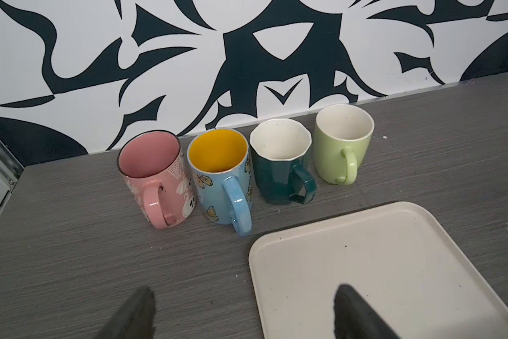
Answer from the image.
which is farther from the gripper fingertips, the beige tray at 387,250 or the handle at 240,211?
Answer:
beige tray
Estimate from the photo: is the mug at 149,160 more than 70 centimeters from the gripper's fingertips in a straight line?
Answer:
Nope
